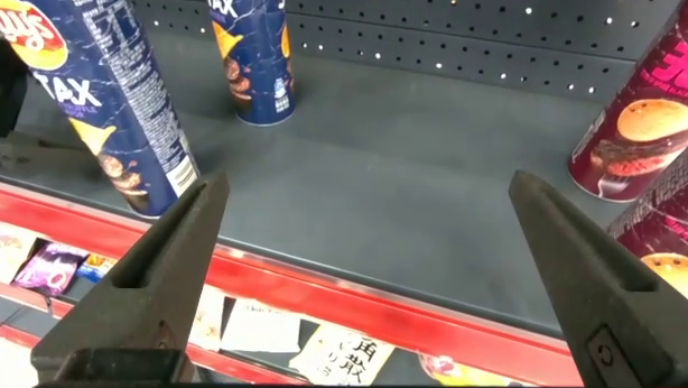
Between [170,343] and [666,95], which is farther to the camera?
[666,95]

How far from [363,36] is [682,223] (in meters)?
0.359

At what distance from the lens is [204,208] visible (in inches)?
4.06

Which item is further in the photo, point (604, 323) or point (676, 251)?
point (676, 251)

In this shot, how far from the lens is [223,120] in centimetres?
39.4

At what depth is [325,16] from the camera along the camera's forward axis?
1.429 ft

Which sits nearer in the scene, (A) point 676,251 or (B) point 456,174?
(A) point 676,251

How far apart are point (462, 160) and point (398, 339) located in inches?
7.03

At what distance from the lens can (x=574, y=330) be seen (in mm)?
89

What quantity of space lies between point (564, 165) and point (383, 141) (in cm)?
17.8

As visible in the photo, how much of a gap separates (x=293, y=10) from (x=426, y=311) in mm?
375

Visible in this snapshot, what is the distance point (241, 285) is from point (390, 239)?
12.6 cm

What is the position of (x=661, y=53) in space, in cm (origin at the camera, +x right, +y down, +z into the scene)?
(22.4, -9.9, 25.9)

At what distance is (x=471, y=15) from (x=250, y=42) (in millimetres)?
239

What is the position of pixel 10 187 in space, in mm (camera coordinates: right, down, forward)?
(-299, -6, 326)

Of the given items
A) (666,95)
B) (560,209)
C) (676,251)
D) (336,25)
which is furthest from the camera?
(336,25)

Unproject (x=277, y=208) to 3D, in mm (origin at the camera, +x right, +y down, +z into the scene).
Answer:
(-57, 12, 318)

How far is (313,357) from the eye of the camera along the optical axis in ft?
2.041

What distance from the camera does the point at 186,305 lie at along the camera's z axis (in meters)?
0.091

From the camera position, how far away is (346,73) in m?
0.447

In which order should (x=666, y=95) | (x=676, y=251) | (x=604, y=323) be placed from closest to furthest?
(x=604, y=323) < (x=676, y=251) < (x=666, y=95)

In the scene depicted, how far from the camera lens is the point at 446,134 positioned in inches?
15.10

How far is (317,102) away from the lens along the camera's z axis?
41.1 centimetres
